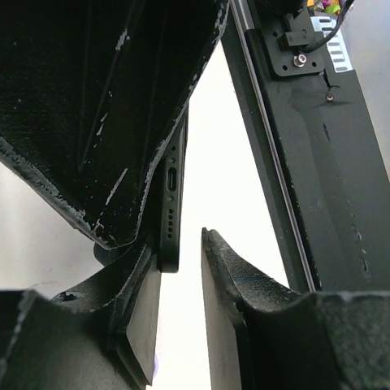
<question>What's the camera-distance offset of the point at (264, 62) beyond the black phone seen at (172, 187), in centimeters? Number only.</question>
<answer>21</answer>
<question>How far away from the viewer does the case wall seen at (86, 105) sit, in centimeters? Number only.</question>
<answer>8</answer>
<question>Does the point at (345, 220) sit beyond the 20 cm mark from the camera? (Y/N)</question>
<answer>Y</answer>
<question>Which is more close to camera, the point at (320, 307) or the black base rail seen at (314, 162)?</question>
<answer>point at (320, 307)</answer>
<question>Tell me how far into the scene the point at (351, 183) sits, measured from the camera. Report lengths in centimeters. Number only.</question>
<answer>36</answer>
